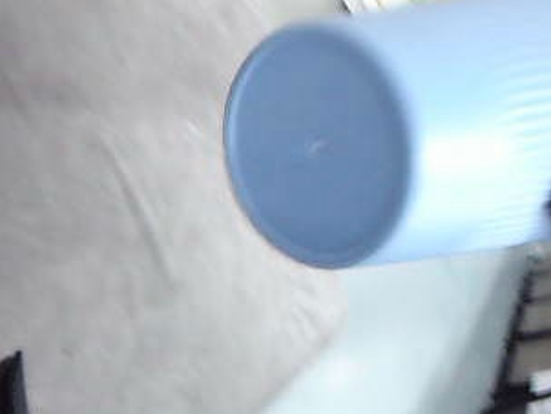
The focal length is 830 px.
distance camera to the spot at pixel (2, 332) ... 45 cm
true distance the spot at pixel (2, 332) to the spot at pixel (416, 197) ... 32 cm
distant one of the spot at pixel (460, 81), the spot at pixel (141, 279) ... the spot at pixel (141, 279)
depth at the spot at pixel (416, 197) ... 20 cm
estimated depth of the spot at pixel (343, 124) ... 21 cm
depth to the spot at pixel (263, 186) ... 22 cm
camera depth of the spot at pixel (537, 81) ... 21 cm
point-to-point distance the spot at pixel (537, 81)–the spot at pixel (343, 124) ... 5 cm
